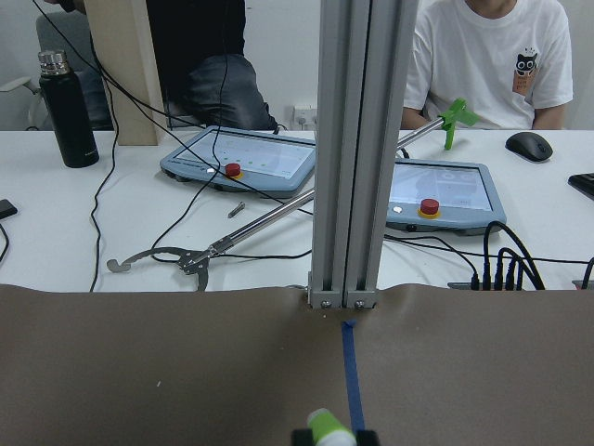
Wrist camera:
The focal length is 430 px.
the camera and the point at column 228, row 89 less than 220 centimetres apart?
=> Yes.
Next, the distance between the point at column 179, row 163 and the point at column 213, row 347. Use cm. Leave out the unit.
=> 54.6
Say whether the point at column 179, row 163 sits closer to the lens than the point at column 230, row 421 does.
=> No.
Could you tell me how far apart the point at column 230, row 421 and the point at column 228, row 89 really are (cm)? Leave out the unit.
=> 99.8
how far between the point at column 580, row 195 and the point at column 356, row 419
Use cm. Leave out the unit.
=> 72.7
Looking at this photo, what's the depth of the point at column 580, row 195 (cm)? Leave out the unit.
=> 81.9
